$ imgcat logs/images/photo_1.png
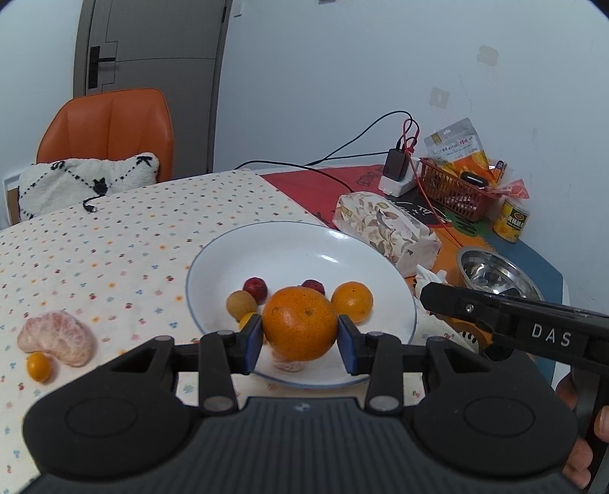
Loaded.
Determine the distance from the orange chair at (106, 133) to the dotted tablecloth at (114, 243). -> 0.629 m.
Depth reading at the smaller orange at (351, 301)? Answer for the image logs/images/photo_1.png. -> 0.242 m.
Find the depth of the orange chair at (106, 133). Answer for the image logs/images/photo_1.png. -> 0.664 m.
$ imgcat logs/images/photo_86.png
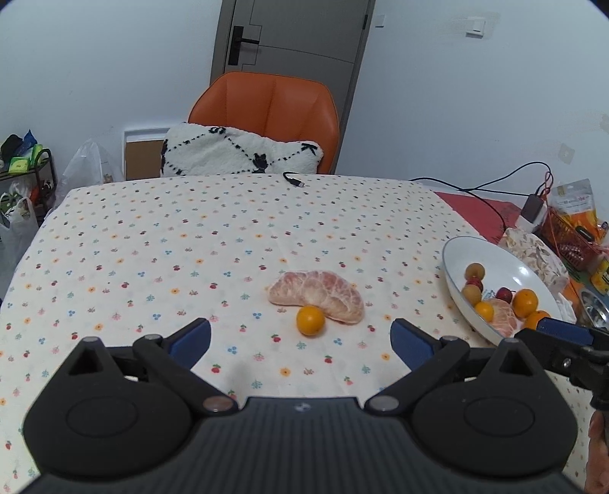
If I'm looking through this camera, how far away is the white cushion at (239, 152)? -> 0.750 m.
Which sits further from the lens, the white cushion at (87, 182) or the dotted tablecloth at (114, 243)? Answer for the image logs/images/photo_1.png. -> The white cushion.
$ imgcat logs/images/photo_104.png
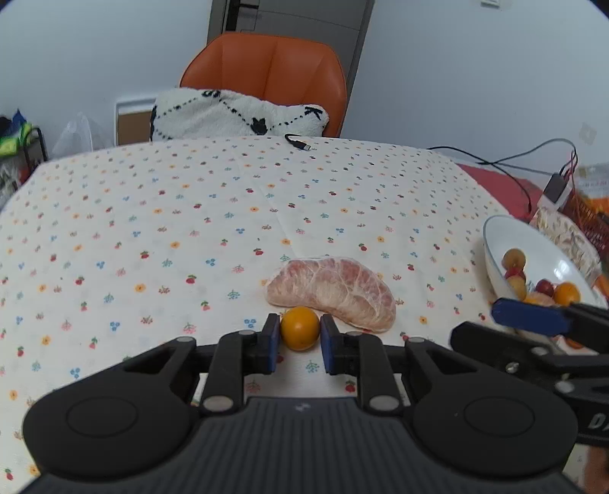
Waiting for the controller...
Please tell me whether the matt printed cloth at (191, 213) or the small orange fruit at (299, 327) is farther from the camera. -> The matt printed cloth.
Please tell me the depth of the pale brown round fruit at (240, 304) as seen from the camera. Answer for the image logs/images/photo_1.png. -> 0.228 m.
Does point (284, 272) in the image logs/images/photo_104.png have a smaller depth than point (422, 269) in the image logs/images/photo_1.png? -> Yes.
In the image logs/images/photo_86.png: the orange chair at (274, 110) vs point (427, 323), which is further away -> The orange chair at (274, 110).
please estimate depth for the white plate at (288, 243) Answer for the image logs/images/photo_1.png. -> 0.319 m.
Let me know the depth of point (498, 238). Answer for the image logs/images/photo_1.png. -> 0.535 m.
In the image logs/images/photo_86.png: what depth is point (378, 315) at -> 0.265 m.
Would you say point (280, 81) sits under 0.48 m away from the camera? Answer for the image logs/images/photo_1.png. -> No.
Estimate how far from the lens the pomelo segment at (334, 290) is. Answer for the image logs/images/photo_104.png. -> 0.183 m.
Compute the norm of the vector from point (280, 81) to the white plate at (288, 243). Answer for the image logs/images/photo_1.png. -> 1.064 m.
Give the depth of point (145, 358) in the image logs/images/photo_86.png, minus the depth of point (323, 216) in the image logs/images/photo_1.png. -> -0.370 m.
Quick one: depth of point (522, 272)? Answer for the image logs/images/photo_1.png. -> 0.321 m.
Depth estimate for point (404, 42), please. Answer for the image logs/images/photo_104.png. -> 1.039 m.
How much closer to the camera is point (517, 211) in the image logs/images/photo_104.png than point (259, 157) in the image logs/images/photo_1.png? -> 0.944 m.
